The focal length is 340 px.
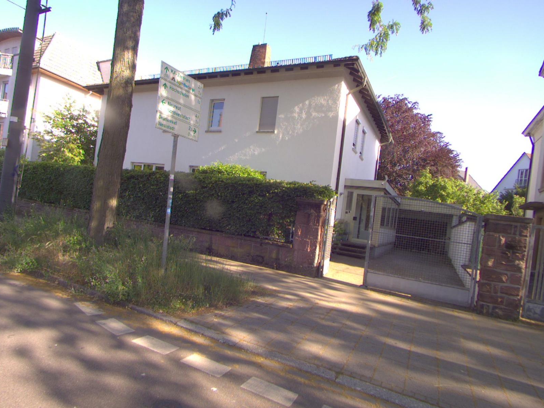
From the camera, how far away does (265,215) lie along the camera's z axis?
28.4 ft

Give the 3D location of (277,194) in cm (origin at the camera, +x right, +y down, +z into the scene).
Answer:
(15, -24, 888)

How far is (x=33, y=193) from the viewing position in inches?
508

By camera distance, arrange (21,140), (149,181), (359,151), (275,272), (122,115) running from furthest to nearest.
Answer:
(359,151), (149,181), (21,140), (275,272), (122,115)

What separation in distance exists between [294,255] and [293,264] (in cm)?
22

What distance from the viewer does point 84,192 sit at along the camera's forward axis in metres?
11.5

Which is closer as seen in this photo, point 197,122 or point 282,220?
point 197,122

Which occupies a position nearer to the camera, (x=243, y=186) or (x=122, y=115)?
(x=122, y=115)

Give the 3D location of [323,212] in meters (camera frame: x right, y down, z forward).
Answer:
(1.20, 0.19, 7.94)

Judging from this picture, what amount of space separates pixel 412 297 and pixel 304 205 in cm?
300

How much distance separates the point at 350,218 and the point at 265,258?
290 inches

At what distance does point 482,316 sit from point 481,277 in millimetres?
722

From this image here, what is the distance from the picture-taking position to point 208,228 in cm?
932

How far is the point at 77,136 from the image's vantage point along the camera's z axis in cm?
1883

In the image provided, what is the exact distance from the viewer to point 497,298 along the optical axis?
6.33 meters

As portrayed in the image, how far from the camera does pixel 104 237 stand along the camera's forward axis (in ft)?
20.5

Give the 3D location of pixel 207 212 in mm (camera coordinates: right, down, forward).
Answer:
(-1784, 227, 9240)

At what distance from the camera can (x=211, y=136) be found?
1548 centimetres

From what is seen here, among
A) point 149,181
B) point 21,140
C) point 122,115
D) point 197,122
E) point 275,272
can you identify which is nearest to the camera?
point 197,122

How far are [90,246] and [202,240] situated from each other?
3.75 m

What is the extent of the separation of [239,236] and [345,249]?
626 centimetres

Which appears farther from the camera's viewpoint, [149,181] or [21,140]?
[149,181]

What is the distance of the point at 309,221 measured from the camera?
26.1 ft
